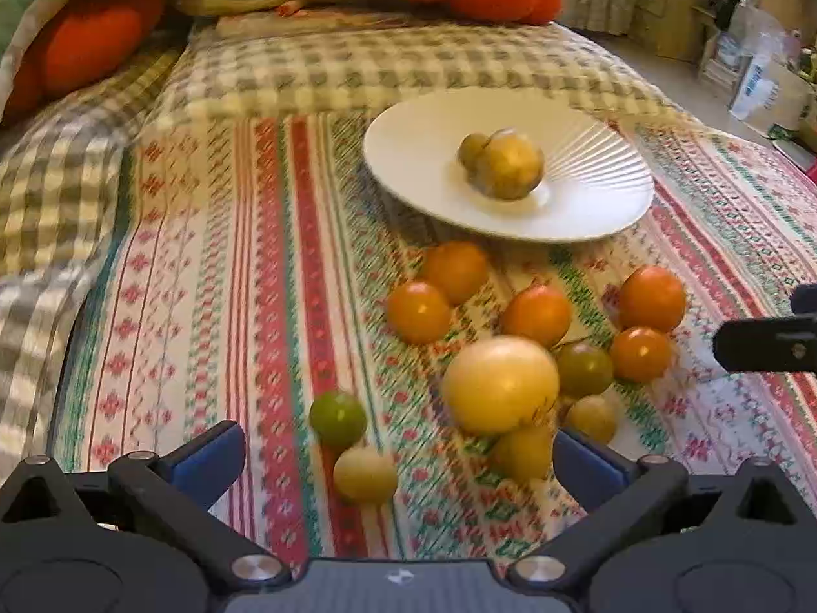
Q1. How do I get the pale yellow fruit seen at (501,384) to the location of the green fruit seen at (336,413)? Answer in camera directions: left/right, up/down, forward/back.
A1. Left: 0.073 meters, down: 0.015 meters, forward: 0.012 meters.

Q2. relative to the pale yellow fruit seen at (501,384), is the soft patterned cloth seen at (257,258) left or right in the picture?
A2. Left.

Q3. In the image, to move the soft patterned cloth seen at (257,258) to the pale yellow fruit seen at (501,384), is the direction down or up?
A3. Down.

